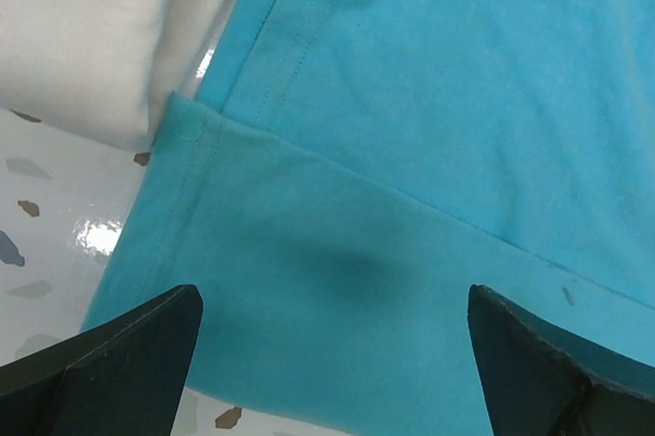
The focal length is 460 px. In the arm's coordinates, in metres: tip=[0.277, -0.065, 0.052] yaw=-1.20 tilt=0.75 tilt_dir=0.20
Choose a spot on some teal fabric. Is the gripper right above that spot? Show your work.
Teal fabric: pixel (429, 115)
Where the gripper would land: (320, 268)
Gap right in the picture ≈ 0.045 m
Gap up in the picture ≈ 0.062 m
Picture right, in the arm's axes = (cos(yaw), sin(yaw)) = (cos(-1.20), sin(-1.20)) = (0.362, -0.932)
Picture up, in the arm's axes = (-sin(yaw), cos(yaw)) = (0.932, 0.362)
Move = gap right · picture right + gap up · picture up = 0.045 · (0.362, -0.932) + 0.062 · (0.932, 0.362) = (0.074, -0.019) m
Goal = tip + move = (0.277, -0.065) + (0.074, -0.019) = (0.351, -0.084) m
Length of the move = √(0.074² + (-0.019)²) = 0.076 m
Lined up (within 0.02 m)? 0.076 ≥ 0.02, so no
